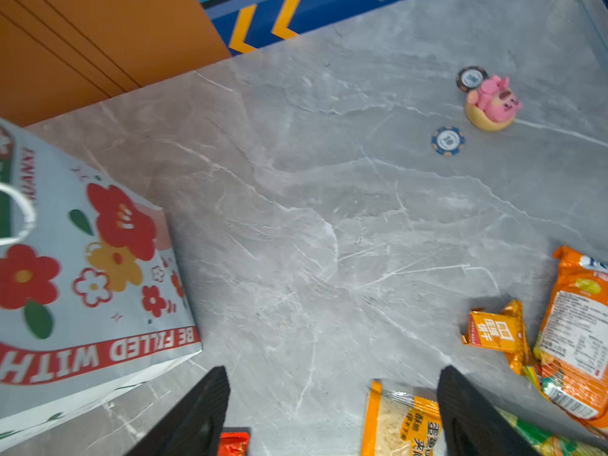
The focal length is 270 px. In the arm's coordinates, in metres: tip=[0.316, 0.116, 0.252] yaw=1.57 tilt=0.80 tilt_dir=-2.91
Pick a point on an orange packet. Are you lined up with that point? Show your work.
Orange packet: pixel (400, 425)
Where the gripper would land if it went straight down: (375, 335)
Gap right in the picture ≈ 0.022 m
Gap up in the picture ≈ -0.080 m
Picture right, in the arm's axes = (cos(yaw), sin(yaw)) = (cos(1.57), sin(1.57)) = (0.001, 1.000)
Picture up, in the arm's axes = (-sin(yaw), cos(yaw)) = (-1.000, 0.001)
Move = gap right × picture right + gap up × picture up = 0.022 × (0.001, 1.000) + (-0.080) × (-1.000, 0.001) = (0.080, 0.022) m
Goal = tip + move = (0.316, 0.116) + (0.080, 0.022) = (0.396, 0.138) m
Distance to move = √(0.080² + 0.022²) = 0.083 m
Lined up (within 0.02 m)? 0.083 ≥ 0.02, so no
